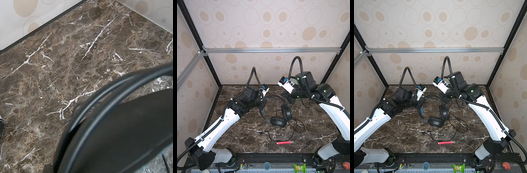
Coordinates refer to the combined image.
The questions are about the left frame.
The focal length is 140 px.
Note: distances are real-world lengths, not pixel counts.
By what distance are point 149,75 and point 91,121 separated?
3.7cm

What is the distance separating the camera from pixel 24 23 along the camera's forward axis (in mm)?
542

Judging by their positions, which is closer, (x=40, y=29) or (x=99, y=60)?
(x=99, y=60)

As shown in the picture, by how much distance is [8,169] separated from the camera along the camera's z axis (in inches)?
12.70

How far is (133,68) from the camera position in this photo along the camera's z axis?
527mm

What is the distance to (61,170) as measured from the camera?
0.217 feet

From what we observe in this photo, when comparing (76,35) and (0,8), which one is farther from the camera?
(76,35)

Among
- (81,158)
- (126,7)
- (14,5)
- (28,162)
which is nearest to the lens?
(81,158)

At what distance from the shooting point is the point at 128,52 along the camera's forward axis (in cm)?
55.8

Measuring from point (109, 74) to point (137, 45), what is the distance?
0.168 m

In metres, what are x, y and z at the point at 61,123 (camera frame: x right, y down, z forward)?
(-0.074, 0.100, 0.401)

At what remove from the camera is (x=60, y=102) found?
430mm

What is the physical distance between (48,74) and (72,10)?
33.0 cm

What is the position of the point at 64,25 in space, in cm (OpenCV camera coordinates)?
(-9.6, -23.5, 59.0)

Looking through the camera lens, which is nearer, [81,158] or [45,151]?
[81,158]

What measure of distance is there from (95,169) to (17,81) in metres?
0.450

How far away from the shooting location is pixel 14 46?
509 mm

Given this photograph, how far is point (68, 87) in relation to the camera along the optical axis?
0.458 meters

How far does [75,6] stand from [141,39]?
0.320 meters

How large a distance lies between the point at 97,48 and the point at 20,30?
1.041 feet

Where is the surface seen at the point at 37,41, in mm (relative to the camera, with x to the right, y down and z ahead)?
(-194, -166, 535)

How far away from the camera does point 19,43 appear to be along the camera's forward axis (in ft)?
1.697

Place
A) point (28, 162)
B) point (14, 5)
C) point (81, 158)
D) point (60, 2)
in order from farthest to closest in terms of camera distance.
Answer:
1. point (60, 2)
2. point (14, 5)
3. point (28, 162)
4. point (81, 158)
